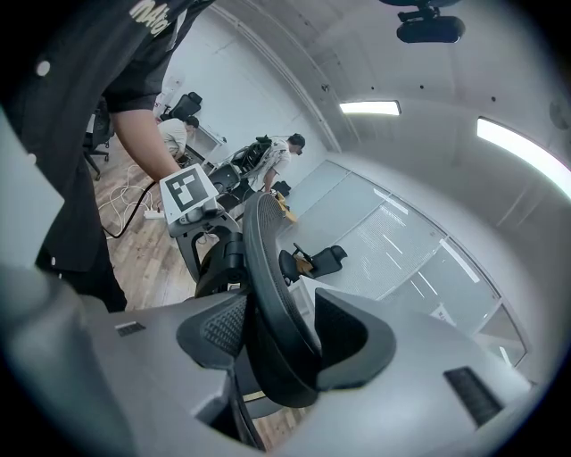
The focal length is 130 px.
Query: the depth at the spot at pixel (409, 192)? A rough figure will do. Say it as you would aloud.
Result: Five feet.
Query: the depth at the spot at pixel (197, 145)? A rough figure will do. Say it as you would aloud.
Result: Seven feet.
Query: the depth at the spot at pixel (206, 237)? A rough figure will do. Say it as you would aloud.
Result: Five feet.
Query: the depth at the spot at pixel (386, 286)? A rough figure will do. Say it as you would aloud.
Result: Four feet.
